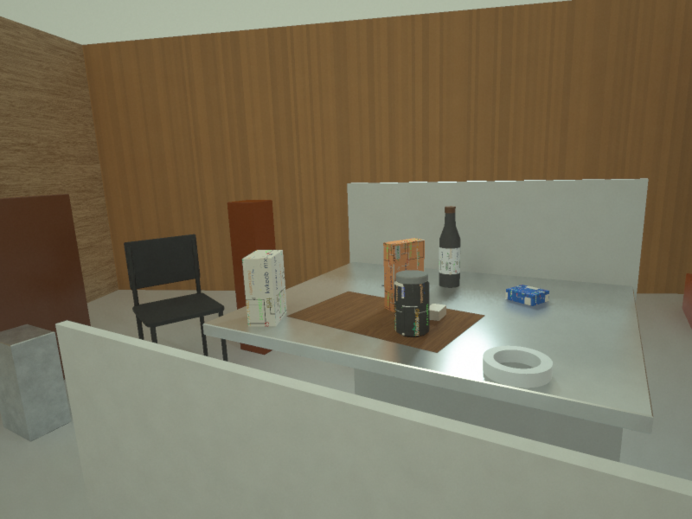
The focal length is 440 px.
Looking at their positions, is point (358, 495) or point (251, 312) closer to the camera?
point (358, 495)

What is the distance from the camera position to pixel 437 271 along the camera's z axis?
148.3cm

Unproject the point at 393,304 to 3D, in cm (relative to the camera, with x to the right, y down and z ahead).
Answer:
(11.5, 11.1, 108.4)

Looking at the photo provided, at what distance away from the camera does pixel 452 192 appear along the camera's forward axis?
4.695 feet

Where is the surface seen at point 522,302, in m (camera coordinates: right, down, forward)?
(0.443, 0.108, 1.119)

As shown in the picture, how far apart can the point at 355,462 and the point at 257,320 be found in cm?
57.6

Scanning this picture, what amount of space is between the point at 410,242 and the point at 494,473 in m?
0.705

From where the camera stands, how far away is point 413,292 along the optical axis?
2.952ft

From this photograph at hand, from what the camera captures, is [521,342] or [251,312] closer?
[521,342]

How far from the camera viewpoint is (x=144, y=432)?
0.706 m

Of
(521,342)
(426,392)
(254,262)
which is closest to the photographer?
(521,342)

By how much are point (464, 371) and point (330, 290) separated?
0.600 metres

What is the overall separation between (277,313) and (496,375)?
0.511 m

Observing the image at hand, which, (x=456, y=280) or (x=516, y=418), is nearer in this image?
(x=456, y=280)

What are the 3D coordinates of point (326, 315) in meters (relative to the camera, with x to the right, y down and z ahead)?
(-0.047, 0.136, 1.085)

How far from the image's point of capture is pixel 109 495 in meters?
0.809

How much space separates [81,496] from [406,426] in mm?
1881

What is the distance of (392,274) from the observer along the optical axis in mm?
1070

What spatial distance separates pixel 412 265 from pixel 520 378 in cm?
43.8

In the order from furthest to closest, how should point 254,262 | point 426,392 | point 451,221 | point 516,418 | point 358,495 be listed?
point 426,392
point 516,418
point 451,221
point 254,262
point 358,495

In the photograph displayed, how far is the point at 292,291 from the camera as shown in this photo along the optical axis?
4.305 ft

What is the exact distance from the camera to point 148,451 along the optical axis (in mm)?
712

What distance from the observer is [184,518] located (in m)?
0.698
